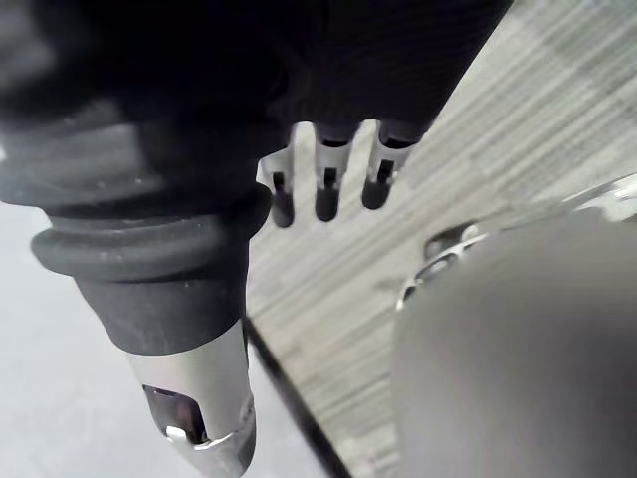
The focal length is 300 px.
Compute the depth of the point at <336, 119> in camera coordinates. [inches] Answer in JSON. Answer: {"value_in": 3.4}
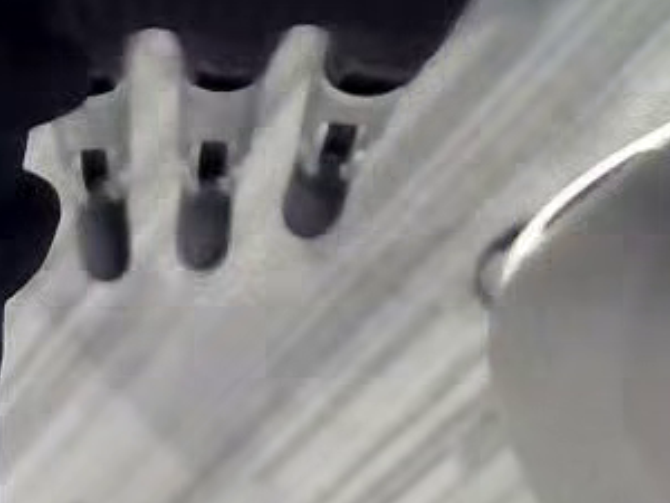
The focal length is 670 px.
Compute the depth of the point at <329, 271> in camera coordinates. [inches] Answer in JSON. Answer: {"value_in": 22.8}
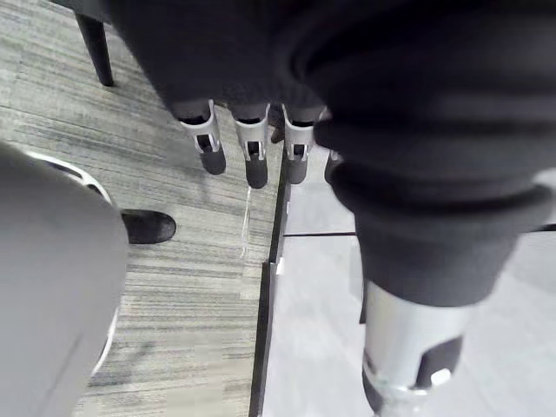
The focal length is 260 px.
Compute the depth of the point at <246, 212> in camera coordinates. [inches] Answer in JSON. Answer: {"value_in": 24.7}
